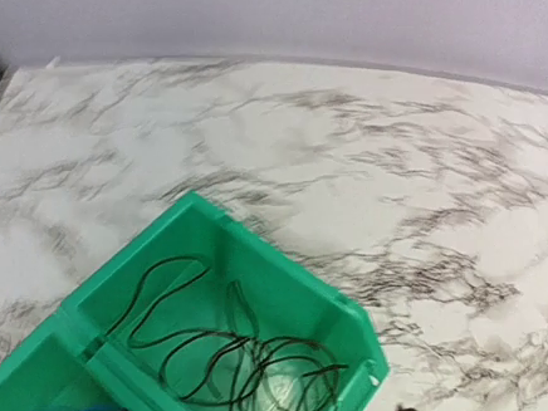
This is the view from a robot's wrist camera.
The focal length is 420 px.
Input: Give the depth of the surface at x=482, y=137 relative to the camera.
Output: 18.8 inches
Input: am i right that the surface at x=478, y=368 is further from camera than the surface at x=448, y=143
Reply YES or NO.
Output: NO
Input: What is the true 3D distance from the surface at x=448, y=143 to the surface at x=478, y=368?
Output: 10.2 inches
